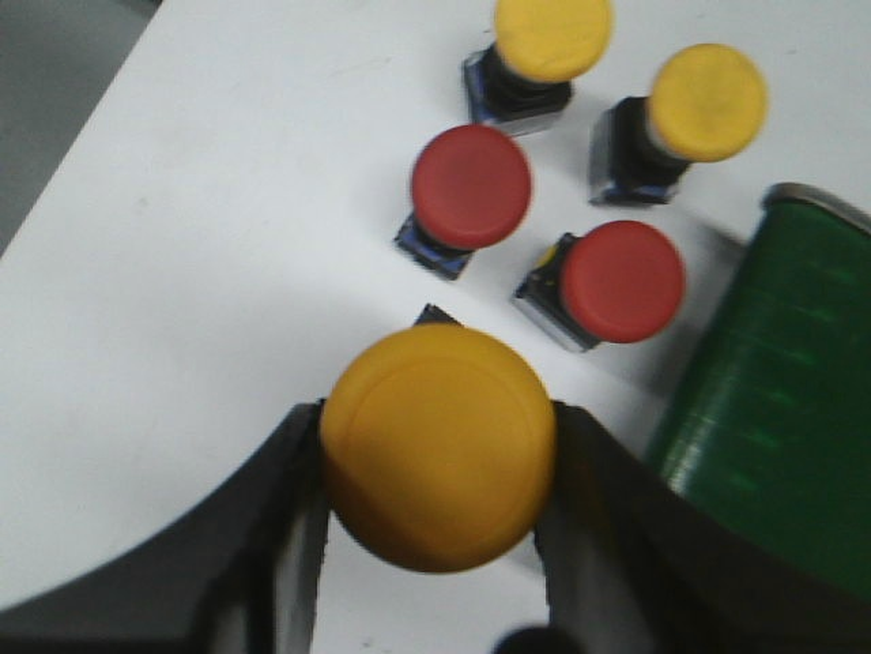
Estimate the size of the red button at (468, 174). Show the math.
True size ≈ 3.7 cm
Edges: (461, 127), (481, 247)
Size in pixels = sqrt((481 - 461)^2 + (247 - 127)^2) = 122 px
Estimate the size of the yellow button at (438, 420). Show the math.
True size ≈ 4.1 cm
Edges: (438, 324), (438, 571)
Size in pixels = 571 - 324 = 247 px
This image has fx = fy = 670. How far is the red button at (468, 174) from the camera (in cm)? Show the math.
Distance from the camera = focal length * true size / size in pixels = 670 * 3.7 / 122 = 20.3 cm
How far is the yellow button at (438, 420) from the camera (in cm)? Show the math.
Distance from the camera = focal length * true size / size in pixels = 670 * 4.1 / 247 = 11.1 cm
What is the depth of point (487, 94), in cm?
24.9
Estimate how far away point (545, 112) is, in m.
0.26
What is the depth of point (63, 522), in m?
0.26
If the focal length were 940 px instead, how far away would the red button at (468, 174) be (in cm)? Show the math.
Distance from the camera = focal length * true size / size in pixels = 940 * 3.7 / 122 = 28.5 cm
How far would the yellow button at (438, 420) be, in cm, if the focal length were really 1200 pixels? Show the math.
Distance from the camera = focal length * true size / size in pixels = 1200 * 4.1 / 247 = 19.9 cm
